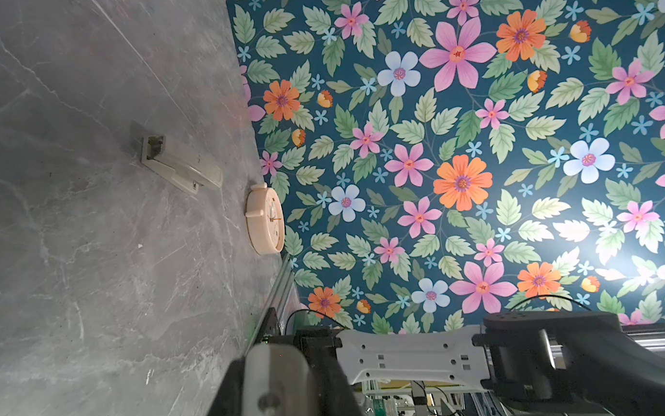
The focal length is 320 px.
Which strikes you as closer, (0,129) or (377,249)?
(0,129)

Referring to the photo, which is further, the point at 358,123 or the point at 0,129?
the point at 358,123

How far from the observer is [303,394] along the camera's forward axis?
79 millimetres

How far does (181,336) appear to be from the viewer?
34.5cm

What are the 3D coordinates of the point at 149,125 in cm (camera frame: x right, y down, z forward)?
(-20.5, -8.6, 33.4)

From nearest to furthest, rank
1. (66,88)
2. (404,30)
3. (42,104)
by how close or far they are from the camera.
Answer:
(42,104)
(66,88)
(404,30)

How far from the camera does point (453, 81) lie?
2.357 ft

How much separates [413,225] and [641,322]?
1.748ft

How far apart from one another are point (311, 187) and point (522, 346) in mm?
511

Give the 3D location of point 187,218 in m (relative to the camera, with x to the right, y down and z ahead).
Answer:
(-0.185, 0.012, 0.390)

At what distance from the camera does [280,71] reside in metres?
0.730

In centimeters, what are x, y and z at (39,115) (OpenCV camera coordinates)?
(-21.4, -6.3, 20.6)

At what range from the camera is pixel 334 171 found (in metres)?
0.786

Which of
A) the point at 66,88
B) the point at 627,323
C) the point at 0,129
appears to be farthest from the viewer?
the point at 627,323

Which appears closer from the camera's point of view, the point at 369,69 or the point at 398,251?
the point at 369,69

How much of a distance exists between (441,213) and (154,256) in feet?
2.124

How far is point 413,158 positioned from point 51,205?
68.5 centimetres

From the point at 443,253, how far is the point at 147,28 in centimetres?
73.6

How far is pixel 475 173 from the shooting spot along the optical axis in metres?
0.768

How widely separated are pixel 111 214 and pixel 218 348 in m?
0.238

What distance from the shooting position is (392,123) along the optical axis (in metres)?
0.749

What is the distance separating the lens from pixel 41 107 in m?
0.209

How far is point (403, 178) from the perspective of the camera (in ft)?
2.561
